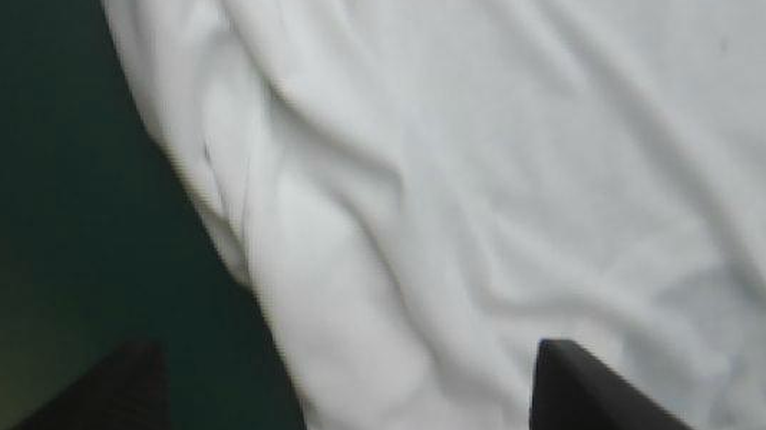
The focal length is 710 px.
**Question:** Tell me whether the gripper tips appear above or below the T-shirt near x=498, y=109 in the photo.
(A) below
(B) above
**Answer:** A

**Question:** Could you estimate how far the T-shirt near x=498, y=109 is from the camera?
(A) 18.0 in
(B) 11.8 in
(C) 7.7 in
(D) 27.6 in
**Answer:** B

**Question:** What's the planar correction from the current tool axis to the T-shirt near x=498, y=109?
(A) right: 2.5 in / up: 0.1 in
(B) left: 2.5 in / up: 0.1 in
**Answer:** A

